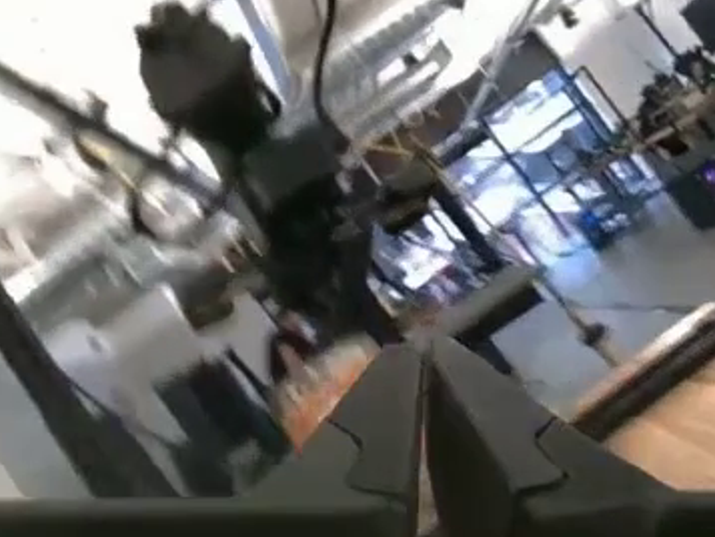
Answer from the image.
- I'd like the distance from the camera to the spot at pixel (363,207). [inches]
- Roughly 16.5 inches from the viewpoint.
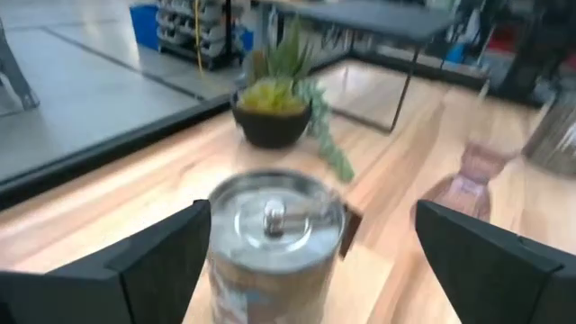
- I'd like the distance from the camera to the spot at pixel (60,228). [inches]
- Roughly 9.5 inches from the viewpoint.
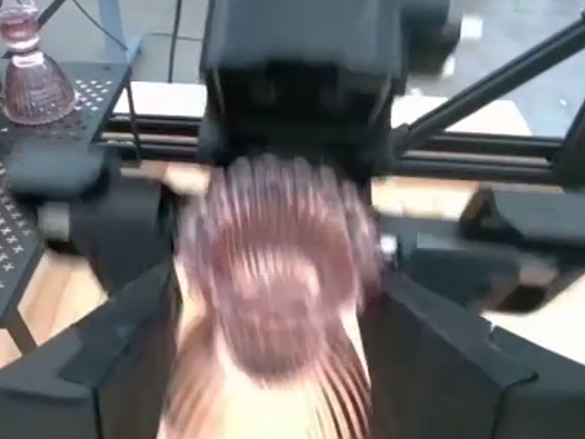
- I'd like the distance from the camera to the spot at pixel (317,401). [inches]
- Roughly 4.2 inches from the viewpoint.
